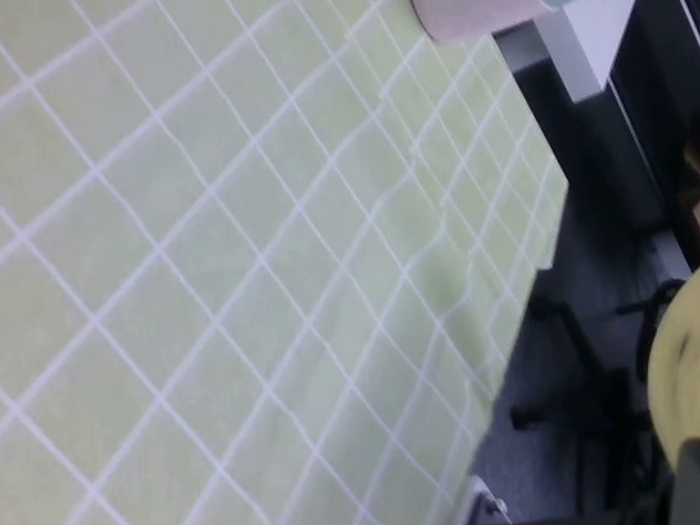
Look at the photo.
what depth is pixel 592,42 at
No need to be exact. Reply in plain English.
The depth is 982 millimeters.
Pixel 391,138 or pixel 590,495: which one is nearer the camera? Reply in plain English.
Pixel 391,138 sits closer.
I need to know which of pixel 541,342 and pixel 251,31 is farther from the camera. Reply in plain English.
Farther: pixel 541,342
Which of the two, pixel 432,335 or pixel 472,127, is further from the camera? Reply in plain English.
That's pixel 472,127.
Work out how far pixel 592,42 is from pixel 472,127. No need to be exact. Reply in plain English.
About 377 millimeters, straight-line.
